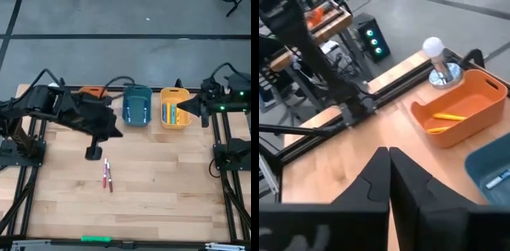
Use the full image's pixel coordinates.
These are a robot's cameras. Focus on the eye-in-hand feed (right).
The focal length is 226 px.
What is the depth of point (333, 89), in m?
0.691
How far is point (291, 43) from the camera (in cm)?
55.9
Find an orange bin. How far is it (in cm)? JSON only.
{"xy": [444, 120], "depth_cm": 61.2}
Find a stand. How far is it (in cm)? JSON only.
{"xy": [437, 57], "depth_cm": 65.7}
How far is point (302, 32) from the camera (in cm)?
55.0
